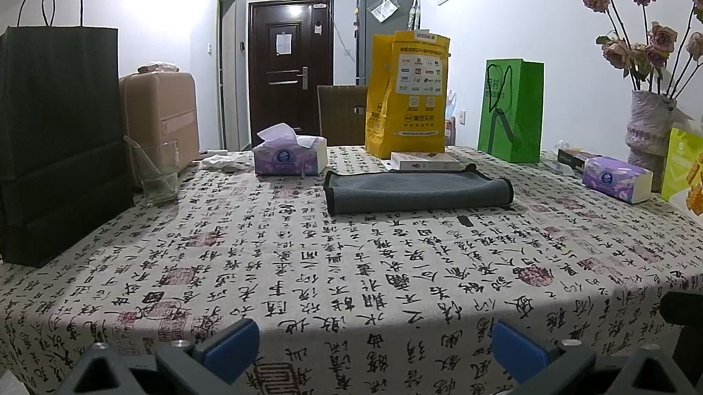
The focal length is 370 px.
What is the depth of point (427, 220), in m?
0.494
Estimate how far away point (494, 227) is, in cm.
47.8
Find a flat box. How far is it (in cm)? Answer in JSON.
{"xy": [424, 160], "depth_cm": 73.7}
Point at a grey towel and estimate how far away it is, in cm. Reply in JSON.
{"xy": [418, 195], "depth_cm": 52.2}
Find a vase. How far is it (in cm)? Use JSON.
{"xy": [650, 126], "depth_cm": 64.3}
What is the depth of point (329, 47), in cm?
437.6
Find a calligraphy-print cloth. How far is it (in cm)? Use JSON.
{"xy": [378, 267], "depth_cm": 37.4}
